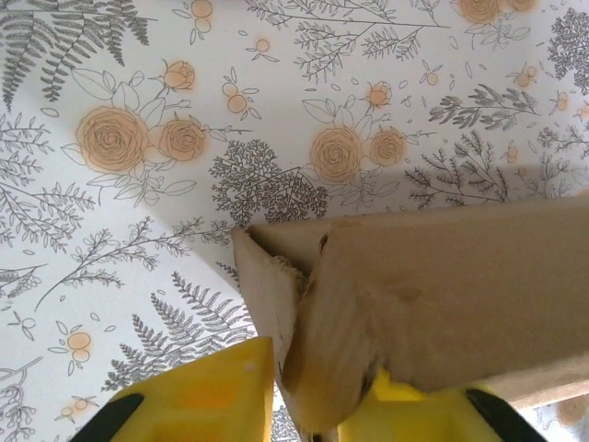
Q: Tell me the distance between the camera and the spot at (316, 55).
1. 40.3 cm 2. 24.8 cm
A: 2.
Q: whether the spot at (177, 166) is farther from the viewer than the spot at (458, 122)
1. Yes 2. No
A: 2.
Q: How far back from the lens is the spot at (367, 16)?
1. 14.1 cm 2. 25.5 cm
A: 2.
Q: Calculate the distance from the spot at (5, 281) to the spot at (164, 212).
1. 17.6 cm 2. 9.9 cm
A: 2.
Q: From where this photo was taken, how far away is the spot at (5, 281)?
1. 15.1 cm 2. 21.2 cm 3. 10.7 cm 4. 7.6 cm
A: 2.
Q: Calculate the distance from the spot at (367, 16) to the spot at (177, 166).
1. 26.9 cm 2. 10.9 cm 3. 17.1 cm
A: 3.
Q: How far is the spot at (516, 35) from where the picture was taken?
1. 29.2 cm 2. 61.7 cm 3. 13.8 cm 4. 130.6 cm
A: 1.
